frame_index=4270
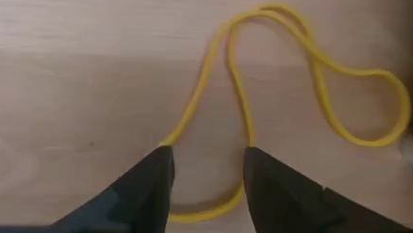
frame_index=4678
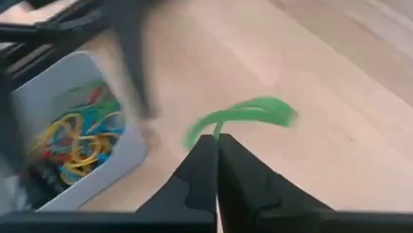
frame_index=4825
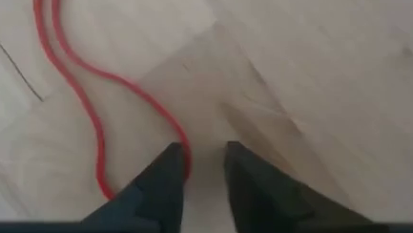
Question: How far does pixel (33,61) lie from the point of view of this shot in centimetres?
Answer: 9.5 cm

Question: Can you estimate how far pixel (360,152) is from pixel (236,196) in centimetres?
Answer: 4.3 cm

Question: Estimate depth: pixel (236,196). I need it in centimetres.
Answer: 10.1 cm

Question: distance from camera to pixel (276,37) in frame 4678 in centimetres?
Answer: 41.9 cm

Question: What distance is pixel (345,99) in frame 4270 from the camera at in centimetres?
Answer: 11.4 cm

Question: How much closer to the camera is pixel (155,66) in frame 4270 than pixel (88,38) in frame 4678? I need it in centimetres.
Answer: 37.0 cm

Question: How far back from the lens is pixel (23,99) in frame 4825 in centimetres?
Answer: 9.6 cm

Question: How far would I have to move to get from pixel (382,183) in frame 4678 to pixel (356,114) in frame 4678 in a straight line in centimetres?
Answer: 7.8 cm

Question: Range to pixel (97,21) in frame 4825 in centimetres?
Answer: 9.5 cm

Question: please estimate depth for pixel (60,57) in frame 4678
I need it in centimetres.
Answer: 46.1 cm

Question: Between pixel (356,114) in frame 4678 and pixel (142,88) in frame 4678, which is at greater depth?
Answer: pixel (356,114) in frame 4678

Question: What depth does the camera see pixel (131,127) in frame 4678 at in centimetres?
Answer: 31.7 cm

